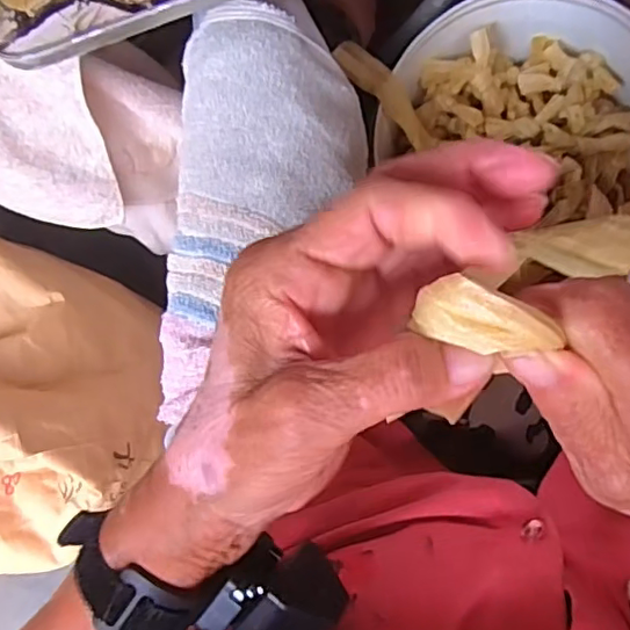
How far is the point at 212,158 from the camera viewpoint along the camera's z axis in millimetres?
423

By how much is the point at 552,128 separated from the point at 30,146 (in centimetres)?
45.5

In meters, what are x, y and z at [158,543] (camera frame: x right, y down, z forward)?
(-0.052, 0.078, 0.212)

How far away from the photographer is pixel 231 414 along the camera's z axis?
18.3 cm

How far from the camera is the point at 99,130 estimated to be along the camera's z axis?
535 millimetres

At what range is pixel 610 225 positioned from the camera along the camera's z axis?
0.367 meters

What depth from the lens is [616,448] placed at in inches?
6.80

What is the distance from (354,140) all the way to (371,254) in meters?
0.305

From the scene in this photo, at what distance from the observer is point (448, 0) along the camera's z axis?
1.958 feet

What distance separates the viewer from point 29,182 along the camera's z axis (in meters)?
0.534

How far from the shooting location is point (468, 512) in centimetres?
29.5

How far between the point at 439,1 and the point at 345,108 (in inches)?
8.42

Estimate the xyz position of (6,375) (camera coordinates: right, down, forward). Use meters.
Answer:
(-0.270, 0.057, 0.570)

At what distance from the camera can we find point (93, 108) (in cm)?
52.4

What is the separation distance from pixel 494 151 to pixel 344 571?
0.197m

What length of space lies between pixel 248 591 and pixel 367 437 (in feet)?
0.444

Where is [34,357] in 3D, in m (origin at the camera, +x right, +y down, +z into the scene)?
(-0.251, 0.043, 0.583)
